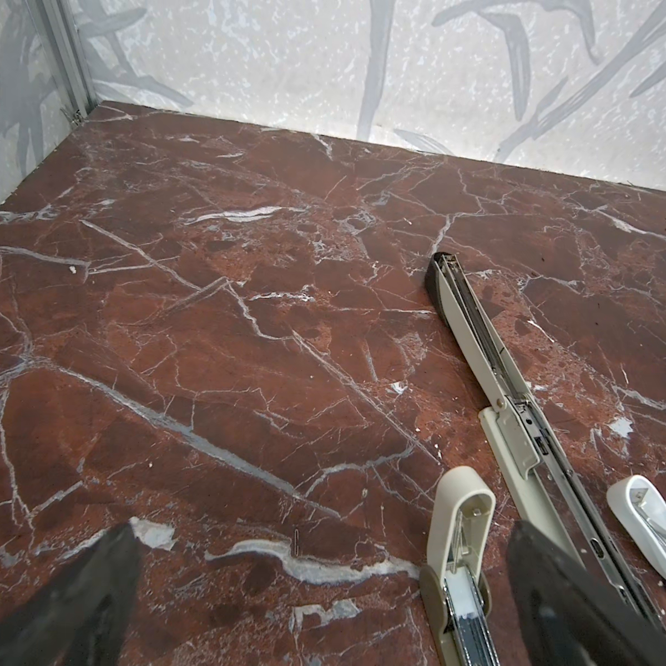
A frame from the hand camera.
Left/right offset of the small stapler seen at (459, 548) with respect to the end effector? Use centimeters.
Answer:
Close to 7.0 centimeters to the right.
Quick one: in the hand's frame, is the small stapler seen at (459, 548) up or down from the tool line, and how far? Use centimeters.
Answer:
Shift 8.5 centimeters down.
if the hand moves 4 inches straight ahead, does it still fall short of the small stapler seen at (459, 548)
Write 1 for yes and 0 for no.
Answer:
0
